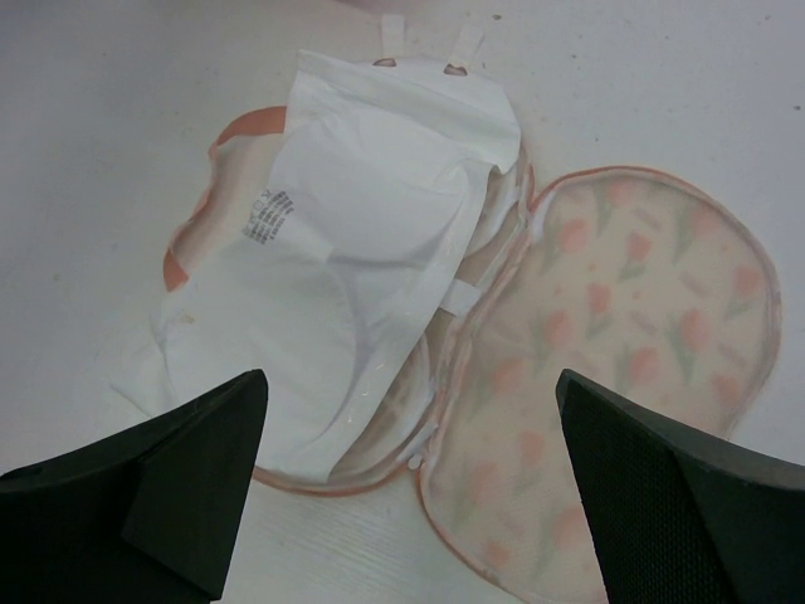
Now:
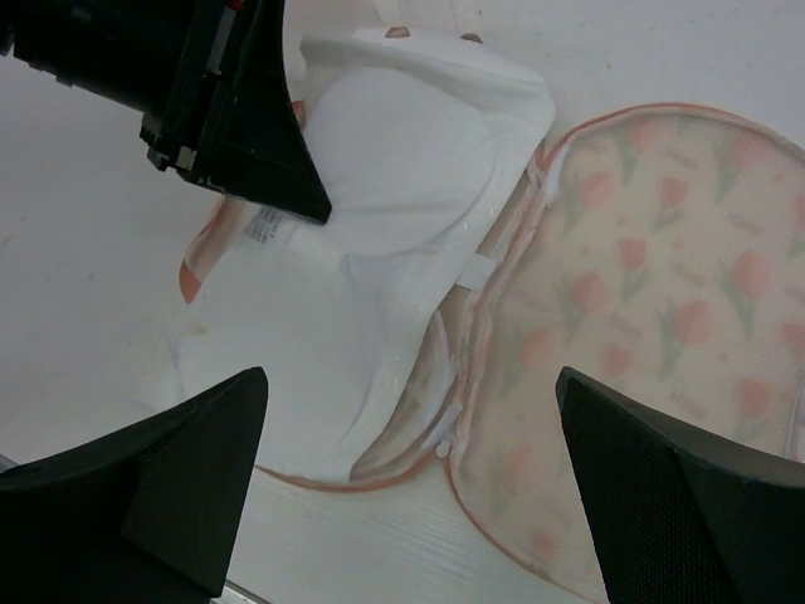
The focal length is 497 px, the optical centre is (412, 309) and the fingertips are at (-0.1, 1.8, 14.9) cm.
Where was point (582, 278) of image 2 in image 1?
[553, 316]
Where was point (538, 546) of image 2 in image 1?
[492, 555]
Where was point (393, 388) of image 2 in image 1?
[373, 395]
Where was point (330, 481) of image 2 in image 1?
[305, 482]
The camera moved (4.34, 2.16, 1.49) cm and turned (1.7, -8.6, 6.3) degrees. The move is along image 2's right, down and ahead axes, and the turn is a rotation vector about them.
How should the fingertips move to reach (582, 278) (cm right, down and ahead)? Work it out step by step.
Same point in image 1: (553, 316)
Lens distortion: small
Corrected for the turn = (553, 316) rotated by (-1.7, 8.6, -6.3) degrees = (639, 311)
Disparity in x = 639 - 582 = 57 px
Pixels from centre = 639 - 412 = 227 px
Depth = (focal length * move right - pixels from centre * move ahead) / disparity = (497 * 4.34 - 227 * 1.49) / 57 = (2156.98 - 338.23) / 57 = 1818.75 / 57 = 31.9 cm
Right of the camera = (x - centre x) * depth / focal length = (582 - 412) * 31.9 / 497 = 10.9 cm
Down from the camera = (y - centre y) * depth / focal length = (278 - 309) * 31.9 / 497 = -2.0 cm
Offset = (right, down, depth) - fingertips = (10.9, -2.0, 31.9) - (-0.1, 1.8, 14.9) = (11.0, -3.8, 17.0) cm
Between the fingers? no
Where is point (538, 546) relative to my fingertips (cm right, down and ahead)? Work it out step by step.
Same point in image 1: (492, 555)
Lens distortion: small
Corrected for the turn = (492, 555) rotated by (-1.7, 8.6, -6.3) degrees = (602, 569)
Disparity in x = 602 - 538 = 64 px
Pixels from centre = 602 - 412 = 190 px
Depth = (focal length * move right - pixels from centre * move ahead) / disparity = (497 * 4.34 - 190 * 1.49) / 64 = (2156.98 - 283.1) / 64 = 1873.88 / 64 = 29.3 cm
Right of the camera: about 7.6 cm
Down from the camera: about 14.2 cm
Offset = (right, down, depth) - fingertips = (7.6, 14.2, 29.3) - (-0.1, 1.8, 14.9) = (7.7, 12.4, 14.4) cm
Between the fingers? no
